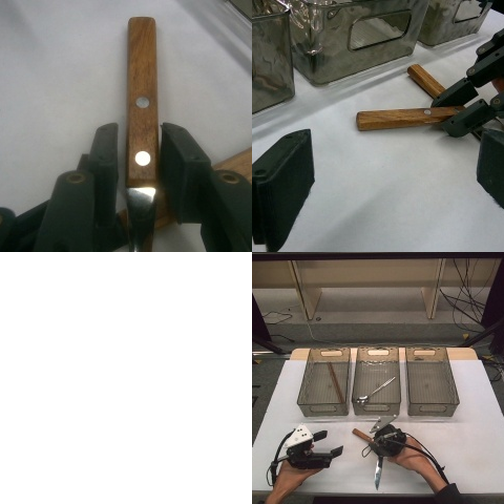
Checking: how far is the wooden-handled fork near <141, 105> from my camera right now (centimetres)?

9.9 centimetres

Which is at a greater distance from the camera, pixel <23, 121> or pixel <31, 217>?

pixel <23, 121>

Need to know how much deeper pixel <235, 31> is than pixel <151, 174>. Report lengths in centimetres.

6.5 centimetres

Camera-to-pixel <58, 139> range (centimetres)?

11.5 centimetres

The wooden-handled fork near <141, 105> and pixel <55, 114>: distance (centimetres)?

4.9 centimetres

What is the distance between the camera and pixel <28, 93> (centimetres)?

12.4 centimetres

